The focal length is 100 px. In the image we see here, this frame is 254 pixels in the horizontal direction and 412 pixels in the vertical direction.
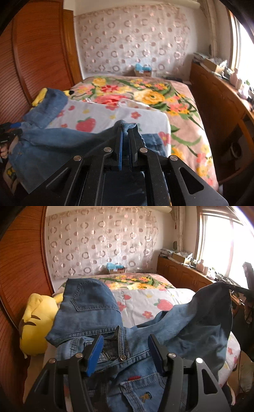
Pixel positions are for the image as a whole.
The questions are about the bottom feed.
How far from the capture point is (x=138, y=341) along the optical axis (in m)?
0.156

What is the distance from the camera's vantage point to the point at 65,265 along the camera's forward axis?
1485 millimetres

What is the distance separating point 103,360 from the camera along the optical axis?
0.423ft

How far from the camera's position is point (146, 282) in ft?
3.891

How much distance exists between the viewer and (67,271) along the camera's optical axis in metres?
1.577

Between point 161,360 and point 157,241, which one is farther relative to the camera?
point 157,241

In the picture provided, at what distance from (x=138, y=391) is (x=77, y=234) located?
2.074 m

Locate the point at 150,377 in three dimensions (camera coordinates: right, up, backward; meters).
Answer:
(0.040, -0.109, -0.131)

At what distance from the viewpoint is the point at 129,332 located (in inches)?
6.59

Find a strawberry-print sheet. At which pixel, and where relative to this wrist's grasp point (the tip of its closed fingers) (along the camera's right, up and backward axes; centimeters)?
(143, 304), offset (6.0, 5.9, -21.2)

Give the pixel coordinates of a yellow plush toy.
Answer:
(35, 326)

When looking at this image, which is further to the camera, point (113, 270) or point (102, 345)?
point (113, 270)

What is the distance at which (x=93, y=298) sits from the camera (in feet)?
0.895

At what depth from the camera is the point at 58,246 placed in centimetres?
118.9

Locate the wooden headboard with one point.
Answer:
[19, 269]

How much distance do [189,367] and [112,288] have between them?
101.8 centimetres

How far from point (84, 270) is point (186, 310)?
1955 millimetres

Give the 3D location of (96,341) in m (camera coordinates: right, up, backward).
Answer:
(-0.031, -0.032, -0.095)

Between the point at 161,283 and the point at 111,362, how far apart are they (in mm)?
1249

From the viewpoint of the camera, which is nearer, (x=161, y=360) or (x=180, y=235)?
(x=161, y=360)
